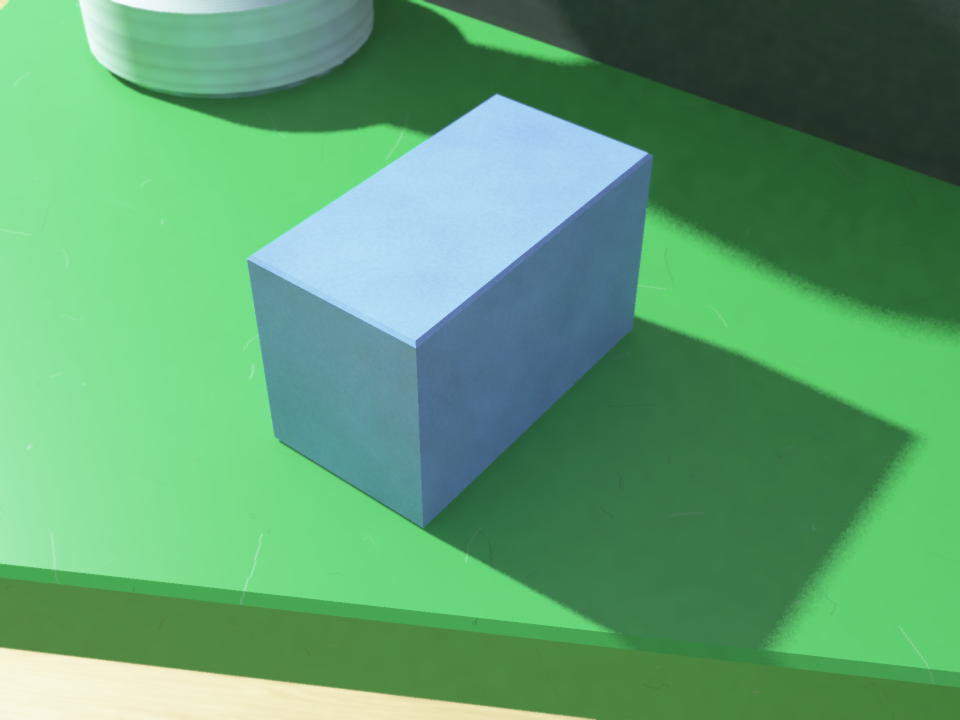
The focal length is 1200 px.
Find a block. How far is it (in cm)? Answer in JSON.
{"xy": [450, 301], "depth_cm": 22.7}
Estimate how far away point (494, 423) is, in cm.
25.9
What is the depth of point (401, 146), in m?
0.36
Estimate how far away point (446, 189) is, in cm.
25.6
